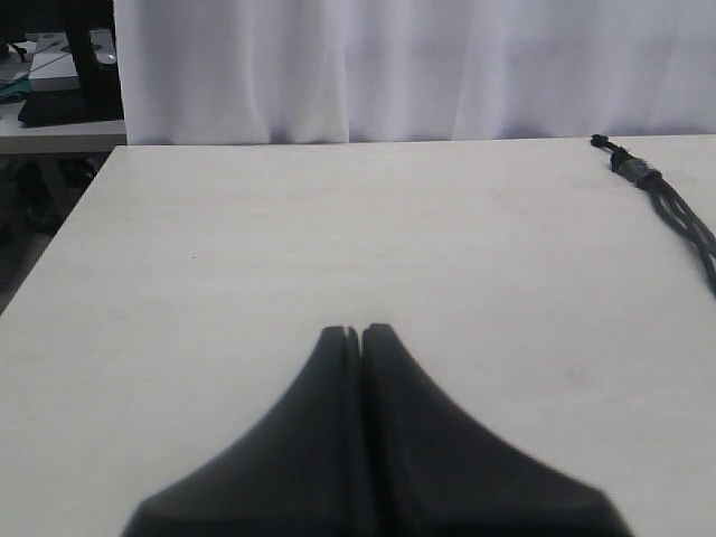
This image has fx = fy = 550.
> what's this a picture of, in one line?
A robot gripper's view over a nearly empty light-coloured table with a white curtain behind it.
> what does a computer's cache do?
It keeps frequently used data close at hand so it can be read faster.
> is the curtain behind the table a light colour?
Yes, it's white.
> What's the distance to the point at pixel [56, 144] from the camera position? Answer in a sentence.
It's 70.5 cm away.
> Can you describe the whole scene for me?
A mostly bare, pale tabletop fills the view, with dark gripper fingers reaching in from the bottom. A dark cable bundle lies at the right edge and a white curtain hangs behind the table. Some dark equipment and clutter are visible at the upper left.
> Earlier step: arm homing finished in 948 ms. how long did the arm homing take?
948 ms
